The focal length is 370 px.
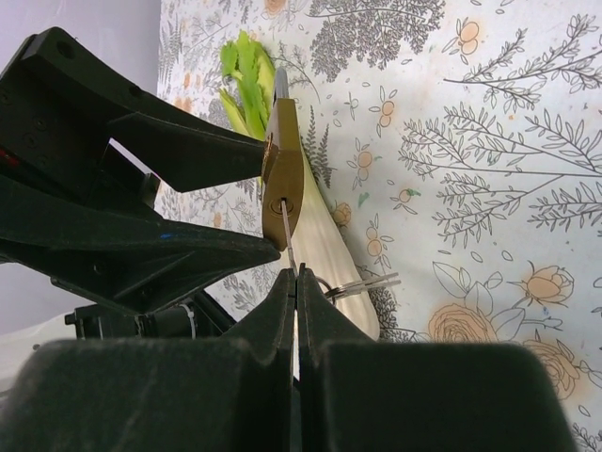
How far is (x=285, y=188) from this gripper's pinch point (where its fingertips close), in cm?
3.6

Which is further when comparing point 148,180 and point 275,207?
point 148,180

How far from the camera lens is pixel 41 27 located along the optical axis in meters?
0.57

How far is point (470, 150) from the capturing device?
19.4 cm

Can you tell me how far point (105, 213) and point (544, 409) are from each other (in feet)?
0.50

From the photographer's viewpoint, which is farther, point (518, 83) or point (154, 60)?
point (154, 60)

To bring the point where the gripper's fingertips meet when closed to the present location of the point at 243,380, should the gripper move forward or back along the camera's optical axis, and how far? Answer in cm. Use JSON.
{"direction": "back", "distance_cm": 11.2}

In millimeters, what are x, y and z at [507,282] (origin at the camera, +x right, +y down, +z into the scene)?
(101, 26, 180)

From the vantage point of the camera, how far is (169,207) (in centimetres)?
60.0

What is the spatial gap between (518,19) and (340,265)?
0.518ft

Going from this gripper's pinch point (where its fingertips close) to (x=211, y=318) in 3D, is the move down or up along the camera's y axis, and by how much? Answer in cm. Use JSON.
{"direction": "down", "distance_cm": 9.2}

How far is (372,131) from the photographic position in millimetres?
248

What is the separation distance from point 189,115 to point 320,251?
4.57 inches

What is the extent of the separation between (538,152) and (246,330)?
0.16m

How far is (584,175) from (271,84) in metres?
0.25

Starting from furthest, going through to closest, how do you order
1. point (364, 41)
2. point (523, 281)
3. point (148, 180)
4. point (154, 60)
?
point (154, 60) > point (364, 41) > point (148, 180) > point (523, 281)

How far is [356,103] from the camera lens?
0.847 ft

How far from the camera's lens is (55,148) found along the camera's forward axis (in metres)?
0.16

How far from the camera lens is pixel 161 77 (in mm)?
617

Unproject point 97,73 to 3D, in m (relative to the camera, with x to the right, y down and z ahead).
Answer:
(-0.094, -0.072, 0.169)

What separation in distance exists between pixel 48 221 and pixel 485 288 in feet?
0.65

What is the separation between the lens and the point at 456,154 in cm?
20.0

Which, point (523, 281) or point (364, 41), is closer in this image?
point (523, 281)

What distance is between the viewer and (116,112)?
175 millimetres

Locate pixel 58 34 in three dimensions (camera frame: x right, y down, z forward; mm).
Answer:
(-106, -86, 160)

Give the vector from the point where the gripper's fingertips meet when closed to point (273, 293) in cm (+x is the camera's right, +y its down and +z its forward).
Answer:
(-0.7, 0.0, -3.4)

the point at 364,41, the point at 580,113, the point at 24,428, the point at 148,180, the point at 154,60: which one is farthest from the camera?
the point at 154,60
